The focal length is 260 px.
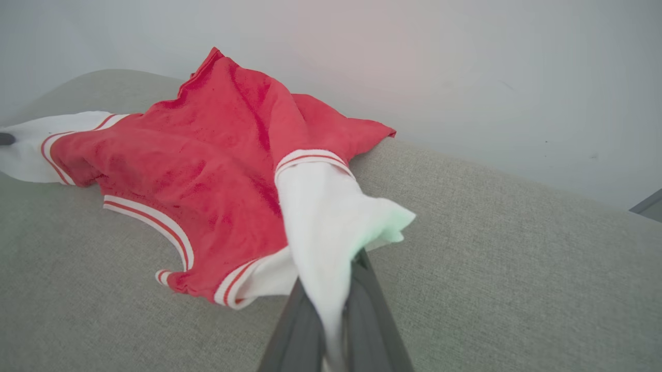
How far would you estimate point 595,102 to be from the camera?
300mm

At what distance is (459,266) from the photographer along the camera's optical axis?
0.669 ft

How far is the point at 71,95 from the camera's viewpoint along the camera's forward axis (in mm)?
413

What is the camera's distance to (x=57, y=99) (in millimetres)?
410

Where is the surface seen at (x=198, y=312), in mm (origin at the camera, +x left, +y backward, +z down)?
(95, -186, 93)

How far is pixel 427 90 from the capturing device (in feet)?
1.21

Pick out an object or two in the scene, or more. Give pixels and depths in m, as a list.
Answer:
- pale wall [465, 67]: 0.328 m

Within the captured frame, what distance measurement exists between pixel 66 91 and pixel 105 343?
47.4cm

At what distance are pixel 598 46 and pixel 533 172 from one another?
7.93 inches

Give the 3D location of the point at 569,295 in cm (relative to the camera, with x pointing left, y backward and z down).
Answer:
(-18.5, -19.0, 8.4)

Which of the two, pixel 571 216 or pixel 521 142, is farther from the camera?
pixel 521 142

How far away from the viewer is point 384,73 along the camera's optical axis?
1.222ft

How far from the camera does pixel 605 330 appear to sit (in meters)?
0.17

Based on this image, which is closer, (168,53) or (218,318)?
(218,318)

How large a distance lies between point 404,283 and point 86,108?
50.5 centimetres

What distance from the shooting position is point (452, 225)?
22.9 centimetres

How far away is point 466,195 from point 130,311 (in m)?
0.30
